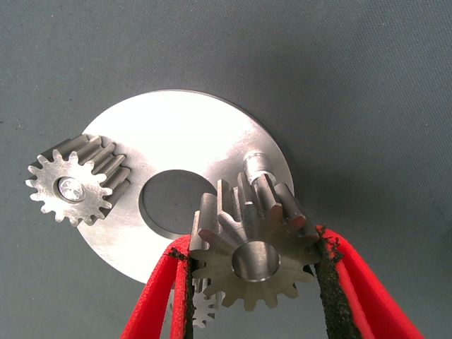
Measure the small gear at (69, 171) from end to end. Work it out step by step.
Real size ≈ 3.9 cm
Endpoints: (43, 153), (114, 203)
Size in the image = √((114 - 43)² + (203 - 153)²) = 87 px
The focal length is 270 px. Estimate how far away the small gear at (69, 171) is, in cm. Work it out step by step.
Depth = focal length × real size / size in the image = 270 × 3.9 / 87 = 12.1 cm
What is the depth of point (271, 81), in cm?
14.0
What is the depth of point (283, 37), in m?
0.13
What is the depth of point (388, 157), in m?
0.16
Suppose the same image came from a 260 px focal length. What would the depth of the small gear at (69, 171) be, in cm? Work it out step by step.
Depth = focal length × real size / size in the image = 260 × 3.9 / 87 = 11.7 cm
